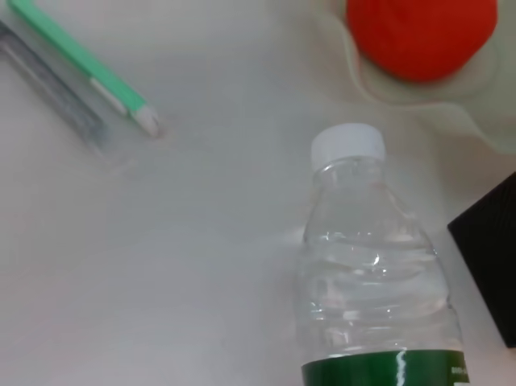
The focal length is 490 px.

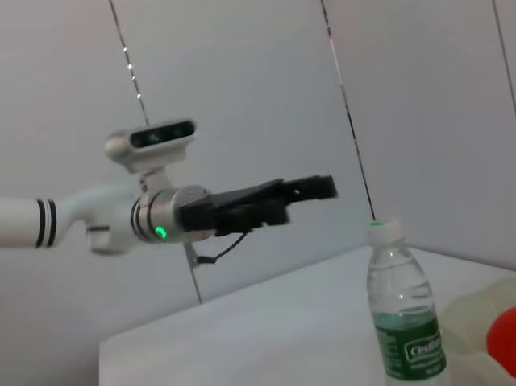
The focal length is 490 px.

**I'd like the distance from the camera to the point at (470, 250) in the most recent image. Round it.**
It's roughly 0.81 m from the lens.

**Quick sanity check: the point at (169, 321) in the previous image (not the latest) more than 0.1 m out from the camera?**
Yes.

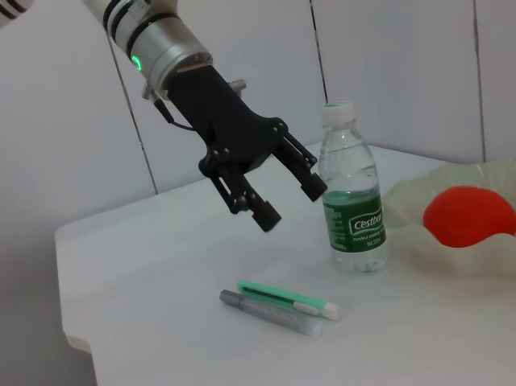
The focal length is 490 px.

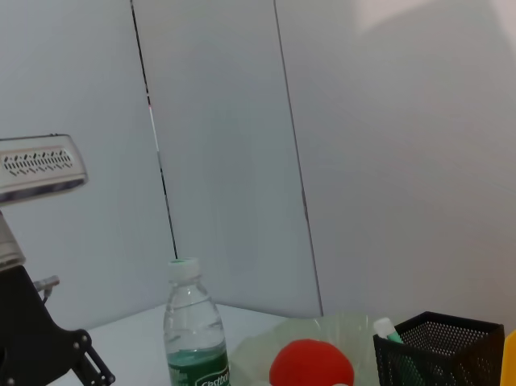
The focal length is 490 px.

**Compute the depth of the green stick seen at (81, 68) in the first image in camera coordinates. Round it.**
Its depth is about 0.28 m.

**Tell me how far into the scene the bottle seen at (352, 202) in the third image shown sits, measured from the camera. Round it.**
0.48 m or so.

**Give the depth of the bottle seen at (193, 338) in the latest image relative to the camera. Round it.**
Estimated at 0.47 m.

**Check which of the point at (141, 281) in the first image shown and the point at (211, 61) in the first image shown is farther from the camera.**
The point at (211, 61) in the first image shown.

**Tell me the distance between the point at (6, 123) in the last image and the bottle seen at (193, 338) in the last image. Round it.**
Somewhere around 0.62 m.

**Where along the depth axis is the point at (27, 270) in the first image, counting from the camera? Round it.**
The depth is 0.24 m.

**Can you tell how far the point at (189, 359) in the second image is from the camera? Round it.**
Around 0.70 m.

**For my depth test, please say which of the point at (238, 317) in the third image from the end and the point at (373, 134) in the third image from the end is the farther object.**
The point at (373, 134) in the third image from the end is more distant.

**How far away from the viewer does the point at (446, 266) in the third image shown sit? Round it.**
Around 0.49 m.

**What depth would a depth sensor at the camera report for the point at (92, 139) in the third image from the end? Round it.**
I'd say 0.87 m.

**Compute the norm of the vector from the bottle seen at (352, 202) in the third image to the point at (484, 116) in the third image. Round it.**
Just about 0.34 m.

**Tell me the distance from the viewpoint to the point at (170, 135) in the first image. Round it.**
Roughly 0.28 m.

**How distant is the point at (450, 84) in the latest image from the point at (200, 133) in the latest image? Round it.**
Approximately 0.50 m.

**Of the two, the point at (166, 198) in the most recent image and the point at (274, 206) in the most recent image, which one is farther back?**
The point at (166, 198) in the most recent image sits farther back.

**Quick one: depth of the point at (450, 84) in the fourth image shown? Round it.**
About 0.57 m.

